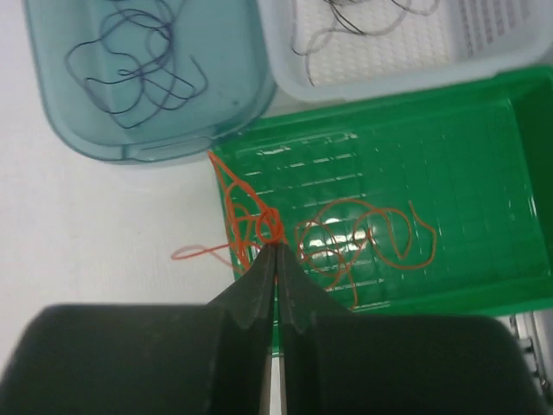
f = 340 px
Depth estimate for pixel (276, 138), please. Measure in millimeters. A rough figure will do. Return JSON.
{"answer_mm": 399}
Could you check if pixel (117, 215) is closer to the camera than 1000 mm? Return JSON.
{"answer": true}
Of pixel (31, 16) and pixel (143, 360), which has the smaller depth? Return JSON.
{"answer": "pixel (143, 360)"}
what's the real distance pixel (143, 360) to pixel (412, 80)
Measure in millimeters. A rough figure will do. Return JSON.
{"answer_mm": 344}
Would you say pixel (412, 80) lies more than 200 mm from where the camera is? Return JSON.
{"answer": true}
